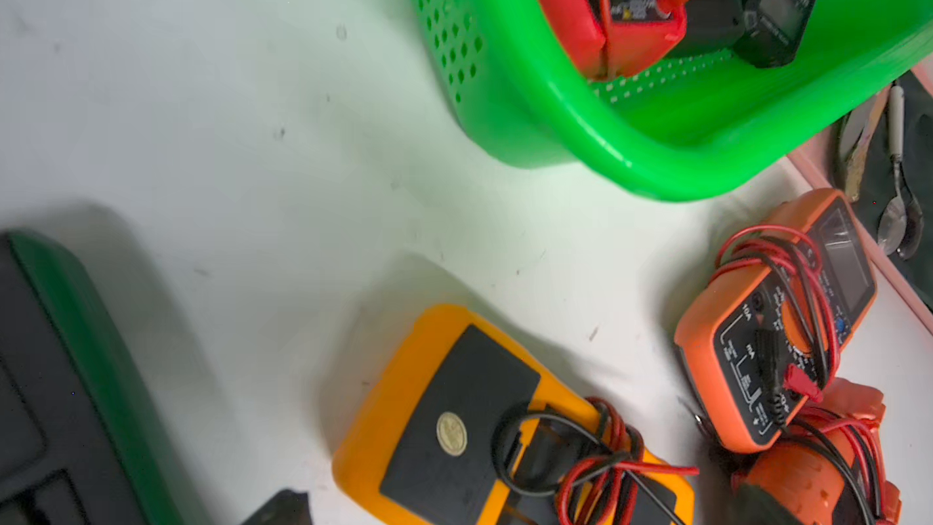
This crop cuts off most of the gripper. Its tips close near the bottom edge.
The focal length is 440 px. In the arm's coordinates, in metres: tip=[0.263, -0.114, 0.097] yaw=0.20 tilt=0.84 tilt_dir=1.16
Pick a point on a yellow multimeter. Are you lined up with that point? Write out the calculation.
Yellow multimeter: pixel (461, 383)
Spot straight below the gripper: (434, 456)
Offset right in the picture ≈ 0.009 m
Offset up in the picture ≈ 0.020 m
Picture right, in the arm's axes = (cos(yaw), sin(yaw)) = (cos(0.20), sin(0.20)) = (0.980, 0.199)
Picture up, in the arm's axes = (-sin(yaw), cos(yaw)) = (-0.199, 0.980)
Move = offset right × picture right + offset up × picture up = 0.009 × (0.980, 0.199) + 0.020 × (-0.199, 0.980) = (0.005, 0.021) m
Target = tip + move = (0.263, -0.114) + (0.005, 0.021) = (0.268, -0.093) m
Distance to move = √(0.005² + 0.021²) = 0.022 m
Lined up (within 0.02 m)? 0.022 ≥ 0.02, so no
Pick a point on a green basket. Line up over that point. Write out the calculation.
Green basket: pixel (632, 134)
Spot straight below the gripper: (434, 456)
Offset right in the picture ≈ 0.027 m
Offset up in the picture ≈ 0.082 m
Picture right, in the arm's axes = (cos(yaw), sin(yaw)) = (cos(0.20), sin(0.20)) = (0.980, 0.199)
Picture up, in the arm's axes = (-sin(yaw), cos(yaw)) = (-0.199, 0.980)
Move = offset right × picture right + offset up × picture up = 0.027 × (0.980, 0.199) + 0.082 × (-0.199, 0.980) = (0.010, 0.086) m
Target = tip + move = (0.263, -0.114) + (0.010, 0.086) = (0.273, -0.028) m
Distance to move = √(0.010² + 0.086²) = 0.087 m
Lined up already (within 0.02 m)? 0.087 ≥ 0.02, so no
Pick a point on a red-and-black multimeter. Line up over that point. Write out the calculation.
Red-and-black multimeter: pixel (763, 334)
Spot straight below the gripper: (434, 456)
Offset right in the picture ≈ 0.171 m
Offset up in the picture ≈ 0.036 m
Picture right, in the arm's axes = (cos(yaw), sin(yaw)) = (cos(0.20), sin(0.20)) = (0.980, 0.199)
Picture up, in the arm's axes = (-sin(yaw), cos(yaw)) = (-0.199, 0.980)
Move = offset right × picture right + offset up × picture up = 0.171 × (0.980, 0.199) + 0.036 × (-0.199, 0.980) = (0.160, 0.069) m
Target = tip + move = (0.263, -0.114) + (0.160, 0.069) = (0.423, -0.045) m
Distance to move = √(0.160² + 0.069²) = 0.174 m
Lined up already (within 0.02 m)? 0.174 ≥ 0.02, so no
